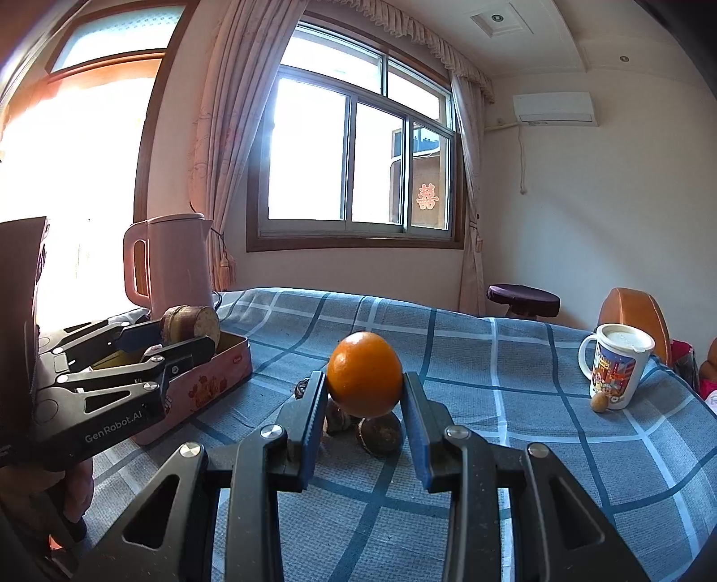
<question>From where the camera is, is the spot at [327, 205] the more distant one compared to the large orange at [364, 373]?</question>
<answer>yep</answer>
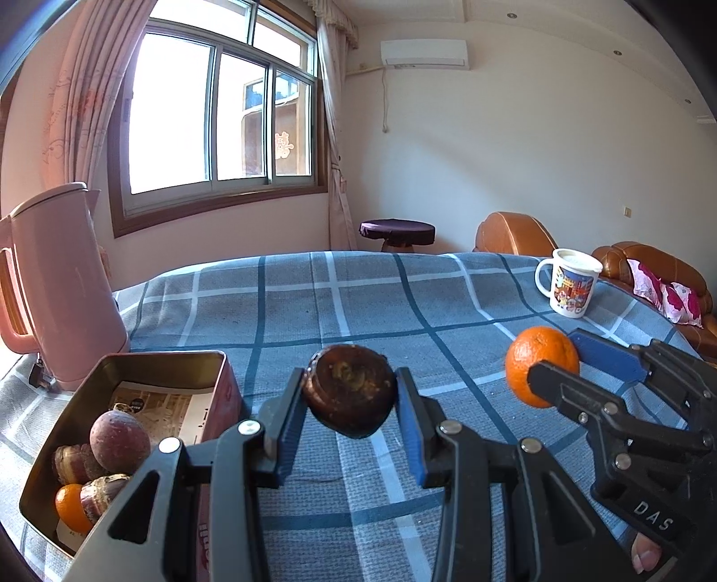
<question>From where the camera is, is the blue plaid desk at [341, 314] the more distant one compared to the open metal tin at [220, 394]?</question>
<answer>yep</answer>
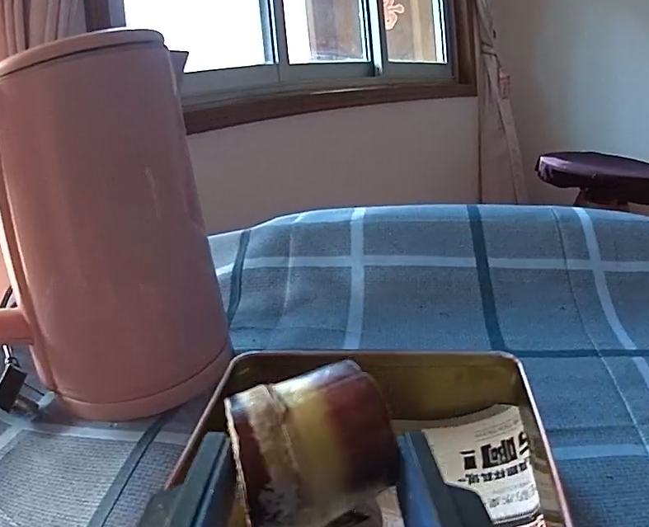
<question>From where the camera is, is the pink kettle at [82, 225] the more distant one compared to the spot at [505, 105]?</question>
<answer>nope</answer>
